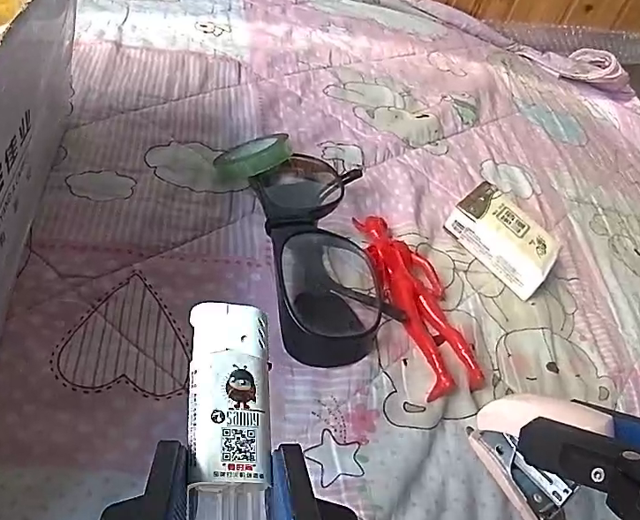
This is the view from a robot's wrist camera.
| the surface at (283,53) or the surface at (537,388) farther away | the surface at (283,53) |
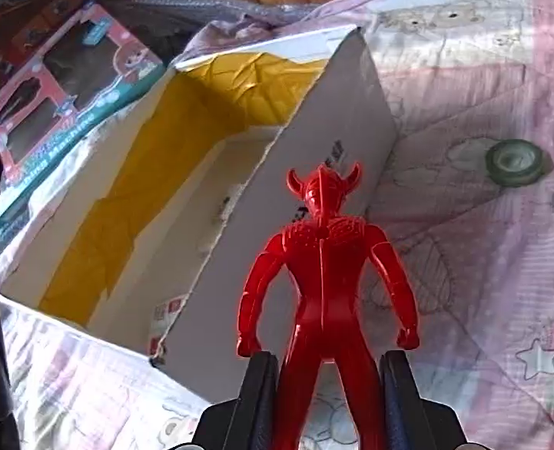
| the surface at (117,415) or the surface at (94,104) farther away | the surface at (94,104) |
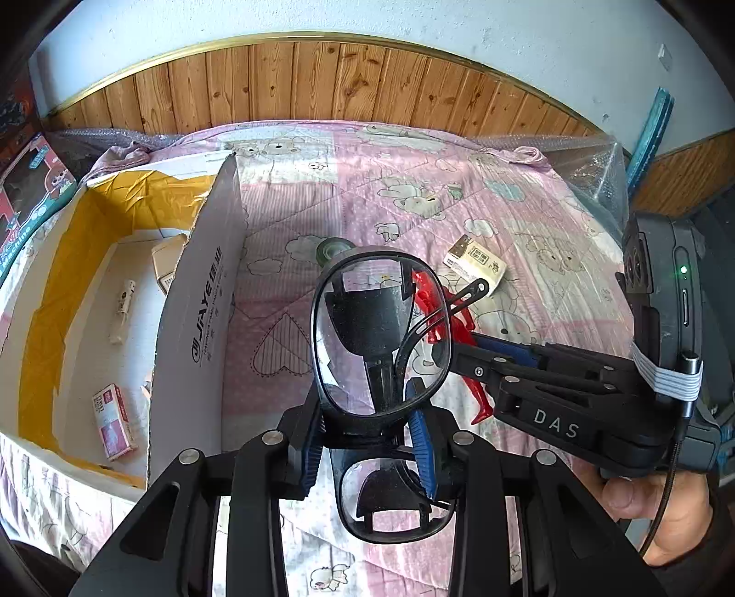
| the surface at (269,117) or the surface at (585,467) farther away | the surface at (269,117) |
